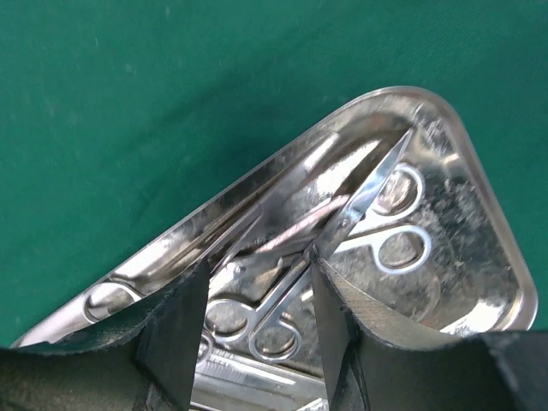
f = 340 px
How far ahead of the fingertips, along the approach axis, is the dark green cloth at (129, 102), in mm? 32 millimeters
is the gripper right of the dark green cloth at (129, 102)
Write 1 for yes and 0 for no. 1
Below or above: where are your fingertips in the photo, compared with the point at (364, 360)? above
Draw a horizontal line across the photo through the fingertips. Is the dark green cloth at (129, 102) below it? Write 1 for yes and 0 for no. 0
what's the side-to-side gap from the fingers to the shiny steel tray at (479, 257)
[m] 0.110 meters right
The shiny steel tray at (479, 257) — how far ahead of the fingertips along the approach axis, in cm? 1.2 centimeters
